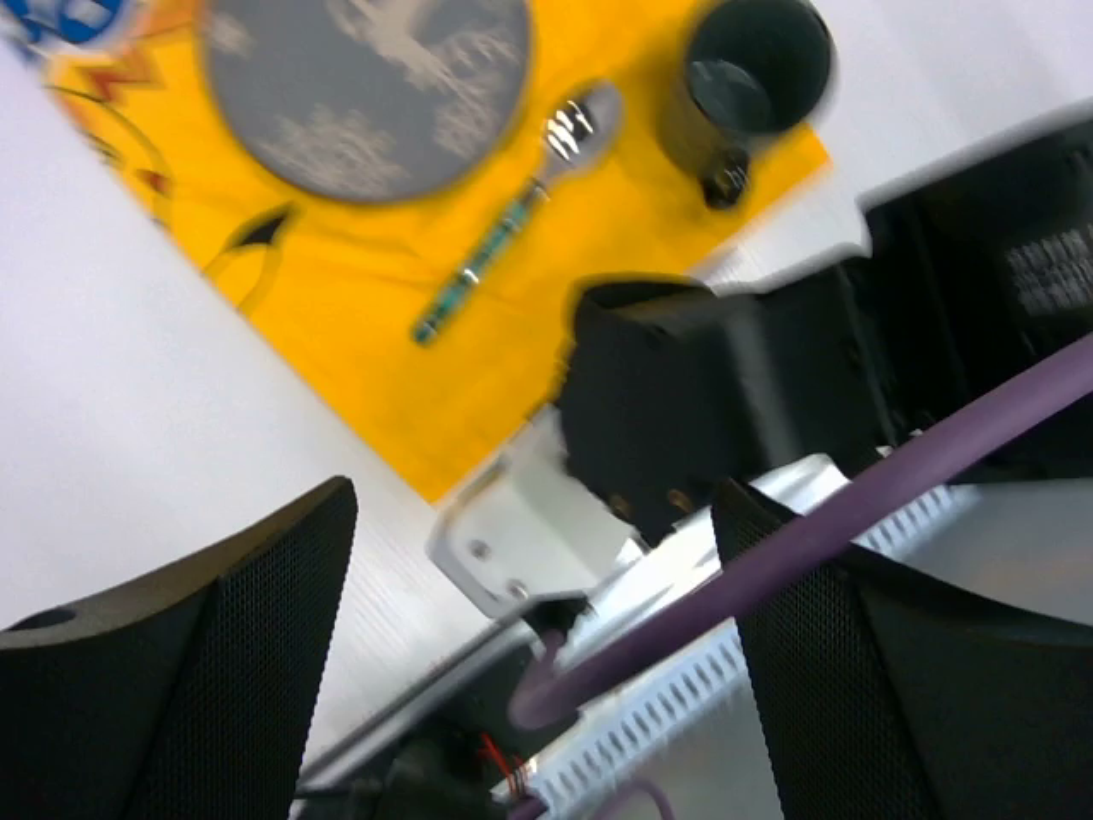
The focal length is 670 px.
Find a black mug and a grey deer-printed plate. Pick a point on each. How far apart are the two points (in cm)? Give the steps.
Black mug: at (760, 55), depth ≈ 41.3 cm
Grey deer-printed plate: at (369, 101), depth ≈ 44.1 cm
Gap across the image ≈ 25.0 cm
Depth gap = 44.1 − 41.3 = 2.8 cm
Distance = √(gap across the image² + depth gap²) = √(25.0² + 2.8²) = 25.2 cm
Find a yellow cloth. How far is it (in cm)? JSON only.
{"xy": [332, 277], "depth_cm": 44.2}
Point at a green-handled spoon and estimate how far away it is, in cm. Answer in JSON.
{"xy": [578, 132], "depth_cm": 43.4}
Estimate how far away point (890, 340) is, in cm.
17.4
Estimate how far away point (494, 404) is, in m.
0.452
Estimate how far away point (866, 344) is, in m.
0.165
